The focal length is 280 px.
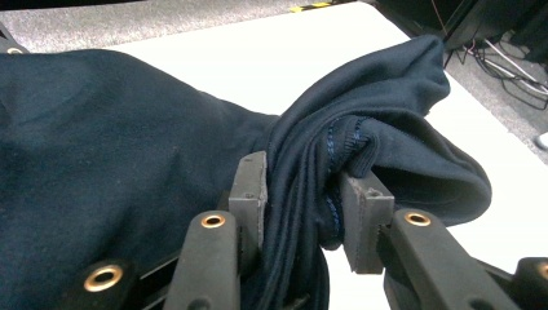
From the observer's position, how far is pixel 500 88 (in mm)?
1413

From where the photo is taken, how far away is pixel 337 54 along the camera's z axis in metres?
0.34

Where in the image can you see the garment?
(352, 137)

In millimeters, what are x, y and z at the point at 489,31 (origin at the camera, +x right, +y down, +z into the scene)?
(1130, -646, 1461)

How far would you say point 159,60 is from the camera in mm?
300

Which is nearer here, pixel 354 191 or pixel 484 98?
pixel 354 191

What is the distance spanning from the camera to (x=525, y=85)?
1.45 metres

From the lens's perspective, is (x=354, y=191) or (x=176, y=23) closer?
(x=354, y=191)

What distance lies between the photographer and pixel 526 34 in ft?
5.12

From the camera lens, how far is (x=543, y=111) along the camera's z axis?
137.0 centimetres

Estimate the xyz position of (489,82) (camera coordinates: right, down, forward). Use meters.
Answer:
(1.100, -0.372, 1.422)

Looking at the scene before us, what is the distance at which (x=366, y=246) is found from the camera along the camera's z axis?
0.07 meters

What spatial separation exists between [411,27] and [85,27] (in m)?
1.53

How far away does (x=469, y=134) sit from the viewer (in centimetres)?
28.4

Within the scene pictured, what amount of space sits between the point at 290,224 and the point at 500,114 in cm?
164.4

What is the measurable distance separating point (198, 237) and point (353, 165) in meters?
0.05

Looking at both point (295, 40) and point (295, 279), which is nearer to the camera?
point (295, 279)

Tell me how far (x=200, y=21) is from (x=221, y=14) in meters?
0.12
